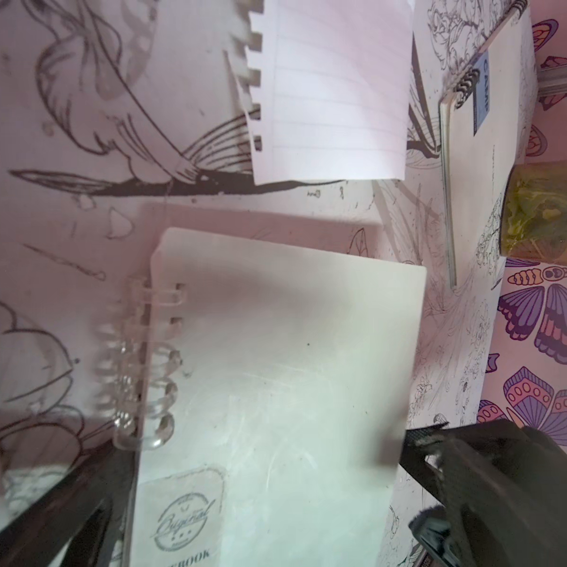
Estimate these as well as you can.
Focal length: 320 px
Relative to the gripper, how far over to the left or right is the lined page at (x=329, y=95)? Reply in plain English.
Answer:
To be in line with the lined page at (x=329, y=95), the fingertips should slide 1.8 cm right.
Relative to the gripper, how far over to the left or right is the spiral notebook at (x=270, y=386)? Reply in plain English.
Answer:
To be in line with the spiral notebook at (x=270, y=386), the fingertips should slide 0.7 cm left.
From the gripper's perspective, how far above or below its aim is the lined page at (x=329, y=95)? Reply in plain English.
Answer:
To bring the jaws onto the lined page at (x=329, y=95) vertically in the wrist view, the gripper should travel 9.2 cm up.
Suppose you drive the end effector forward by 21 cm. Would you still come up short of the lined page at (x=329, y=95)? (yes/no)
Answer:
No.
Going 5.8 cm along the direction the fingers point: short of the spiral notebook at (x=270, y=386) still? (yes/no)
Answer:
No.
